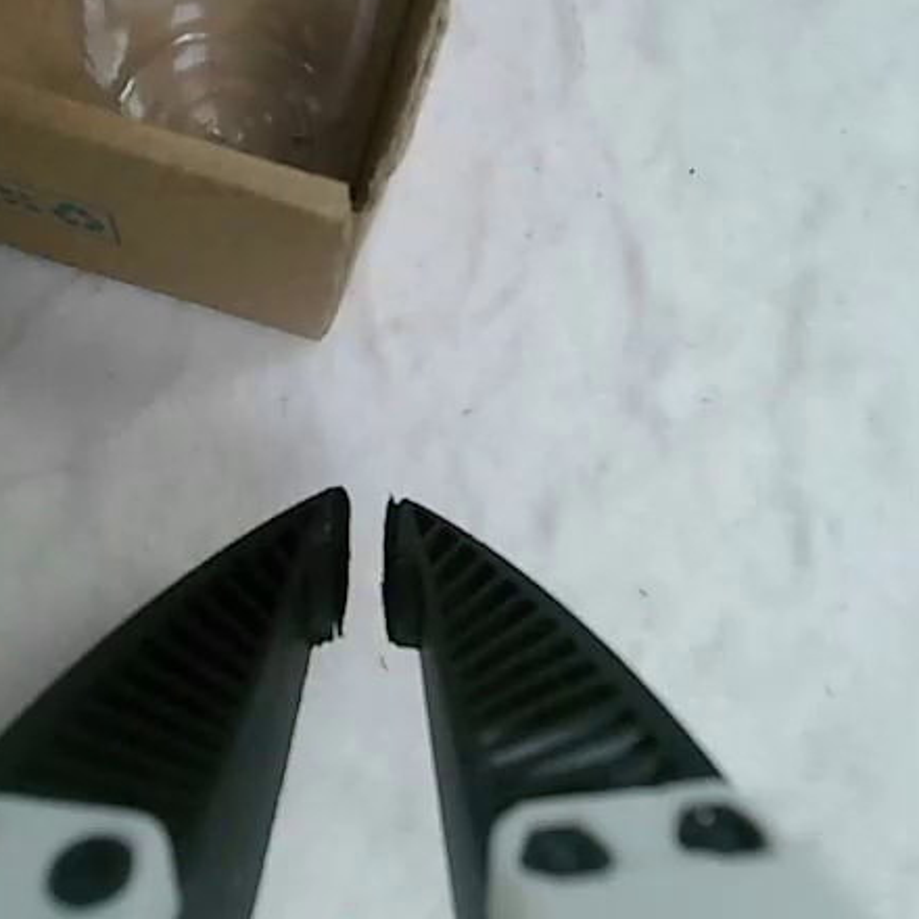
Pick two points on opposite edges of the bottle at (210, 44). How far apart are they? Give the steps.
Real size: about 5.2 cm
Opposite edges: (84, 44), (368, 44)
Apparent size = 368 - 84 = 284 px
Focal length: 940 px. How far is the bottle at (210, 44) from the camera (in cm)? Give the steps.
Distance = focal length * real size / apparent size = 940 * 5.2 / 284 = 17.2 cm
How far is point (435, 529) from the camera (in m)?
0.127
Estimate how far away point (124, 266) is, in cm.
15.0
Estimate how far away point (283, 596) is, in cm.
11.4
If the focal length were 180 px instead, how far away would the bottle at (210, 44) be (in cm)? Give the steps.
Distance = focal length * real size / apparent size = 180 * 5.2 / 284 = 3.3 cm
